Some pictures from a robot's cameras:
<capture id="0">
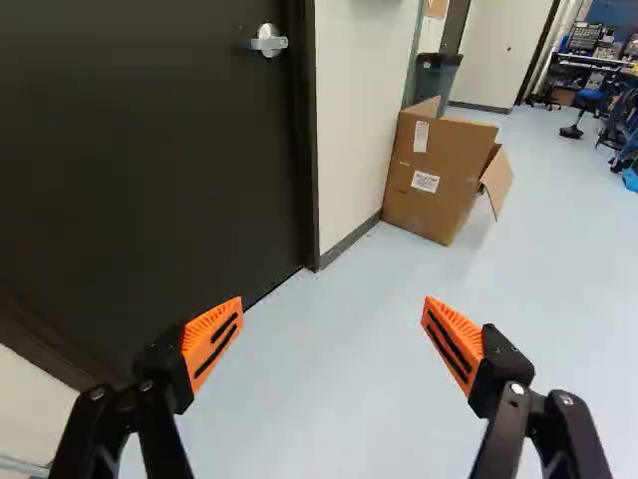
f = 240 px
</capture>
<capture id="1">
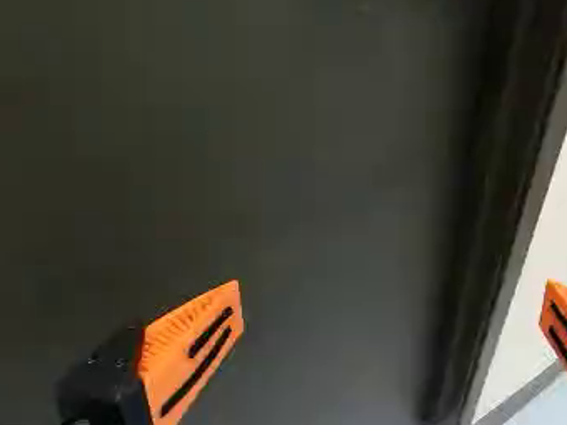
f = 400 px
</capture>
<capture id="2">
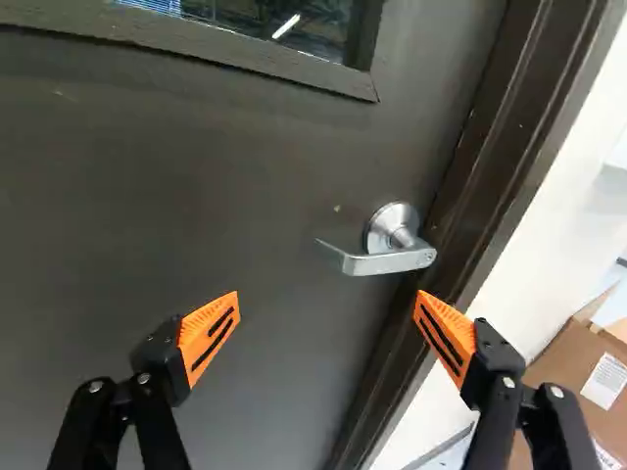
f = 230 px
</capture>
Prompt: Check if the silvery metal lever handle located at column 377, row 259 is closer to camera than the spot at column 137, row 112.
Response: no

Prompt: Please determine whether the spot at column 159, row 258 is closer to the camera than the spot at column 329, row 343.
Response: yes

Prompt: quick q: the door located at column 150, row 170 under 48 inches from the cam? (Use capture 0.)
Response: yes

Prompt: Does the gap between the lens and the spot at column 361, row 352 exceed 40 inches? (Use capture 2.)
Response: no

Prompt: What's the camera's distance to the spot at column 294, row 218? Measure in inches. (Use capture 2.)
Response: The spot at column 294, row 218 sits 10 inches from the camera.

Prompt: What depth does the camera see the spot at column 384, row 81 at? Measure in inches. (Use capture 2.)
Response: As far as I can tell, the spot at column 384, row 81 is 9 inches from the camera.

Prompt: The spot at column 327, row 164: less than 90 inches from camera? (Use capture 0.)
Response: yes

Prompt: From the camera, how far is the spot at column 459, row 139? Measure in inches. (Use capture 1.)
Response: The image puts the spot at column 459, row 139 at a depth of 17 inches.

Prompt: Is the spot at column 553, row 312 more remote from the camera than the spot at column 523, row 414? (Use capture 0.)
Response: yes

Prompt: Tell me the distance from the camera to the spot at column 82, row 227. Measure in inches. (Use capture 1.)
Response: The range from the camera to the spot at column 82, row 227 is 13 inches.

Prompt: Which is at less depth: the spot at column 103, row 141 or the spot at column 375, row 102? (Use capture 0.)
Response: Comparing how far the spot at column 103, row 141 and the spot at column 375, row 102 are from the camera, the nearer is the spot at column 103, row 141.

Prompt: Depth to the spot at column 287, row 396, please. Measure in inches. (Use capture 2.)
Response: The z-distance from the camera to the spot at column 287, row 396 is 17 inches.

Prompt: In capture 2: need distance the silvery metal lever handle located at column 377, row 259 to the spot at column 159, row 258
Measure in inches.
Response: The distance from the silvery metal lever handle located at column 377, row 259 to the spot at column 159, row 258 is 9 inches.

